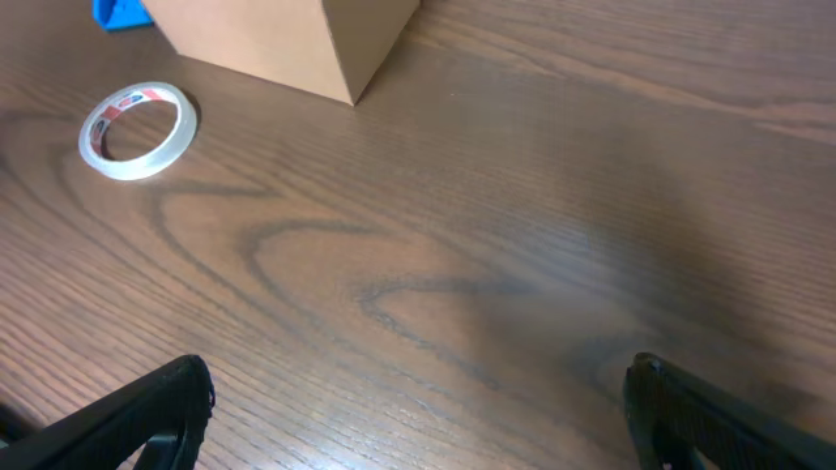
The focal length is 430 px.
Q: From the wrist camera view, how far is the tape roll at (146,165) from the fingertips in cm? Return JSON.
A: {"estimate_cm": 32.8}
